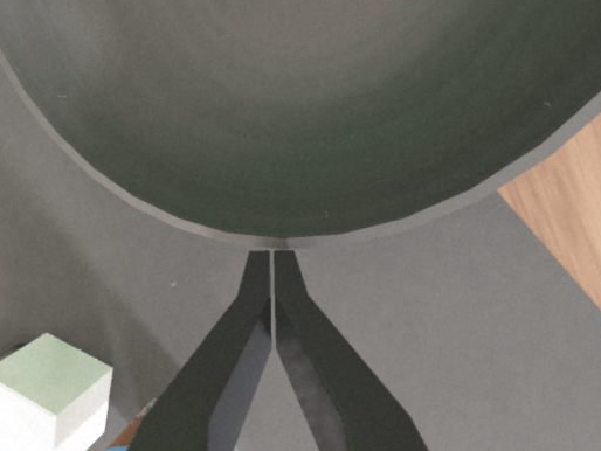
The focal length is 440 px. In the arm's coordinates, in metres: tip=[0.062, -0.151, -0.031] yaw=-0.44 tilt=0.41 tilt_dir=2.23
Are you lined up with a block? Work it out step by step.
Block: pixel (45, 406)
Going straight down, the gripper lands at: (320, 224)
Offset right in the picture: about -0.110 m
Offset up in the picture: about -0.081 m
Picture right, in the arm's axes = (cos(yaw), sin(yaw)) = (cos(-0.44), sin(-0.44)) = (0.905, -0.426)
Picture up, in the arm's axes = (-sin(yaw), cos(yaw)) = (0.426, 0.905)
Move = offset right * picture right + offset up * picture up = -0.110 * (0.905, -0.426) + (-0.081) * (0.426, 0.905) = (-0.134, -0.026) m
New position = tip + move = (0.062, -0.151) + (-0.134, -0.026) = (-0.072, -0.177) m
Distance to move = sqrt((-0.134)^2 + (-0.026)^2) = 0.136 m
Lined up (within 0.02 m)? 0.136 >= 0.02, so no
